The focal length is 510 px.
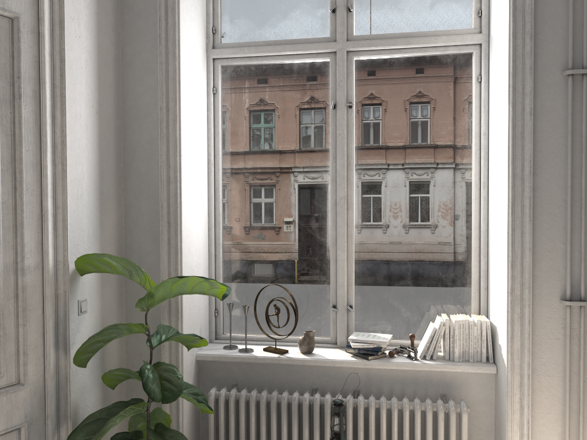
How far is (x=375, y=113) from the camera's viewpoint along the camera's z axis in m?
3.24

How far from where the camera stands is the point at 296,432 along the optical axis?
2951mm

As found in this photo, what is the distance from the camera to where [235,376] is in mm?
3190

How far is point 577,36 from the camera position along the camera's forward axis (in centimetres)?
257

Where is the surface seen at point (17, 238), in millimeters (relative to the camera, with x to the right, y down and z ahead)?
(-1198, 62, 2207)

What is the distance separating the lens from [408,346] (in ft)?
10.0

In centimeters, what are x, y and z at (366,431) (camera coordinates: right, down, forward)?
(44, 125, 307)

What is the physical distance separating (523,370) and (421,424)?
2.34 ft

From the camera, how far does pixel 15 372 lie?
2210 millimetres

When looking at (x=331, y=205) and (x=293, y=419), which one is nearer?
(x=293, y=419)

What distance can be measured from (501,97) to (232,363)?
87.6 inches

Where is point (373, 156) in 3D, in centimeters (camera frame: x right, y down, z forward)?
(51, -43, 325)

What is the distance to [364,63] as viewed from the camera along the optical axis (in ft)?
10.6

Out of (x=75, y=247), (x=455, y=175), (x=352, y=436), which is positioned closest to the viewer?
(x=75, y=247)

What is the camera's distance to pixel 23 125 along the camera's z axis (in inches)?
87.0

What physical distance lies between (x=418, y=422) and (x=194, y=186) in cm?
190

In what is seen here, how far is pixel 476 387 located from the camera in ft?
9.70

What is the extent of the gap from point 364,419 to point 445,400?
1.62 feet

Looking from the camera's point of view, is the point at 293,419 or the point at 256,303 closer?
the point at 293,419

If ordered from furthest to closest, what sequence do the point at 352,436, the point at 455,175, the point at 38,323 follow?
the point at 455,175 → the point at 352,436 → the point at 38,323

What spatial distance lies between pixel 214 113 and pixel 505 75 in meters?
1.79

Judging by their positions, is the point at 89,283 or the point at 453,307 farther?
the point at 453,307

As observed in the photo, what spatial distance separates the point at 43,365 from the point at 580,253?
2.64 m
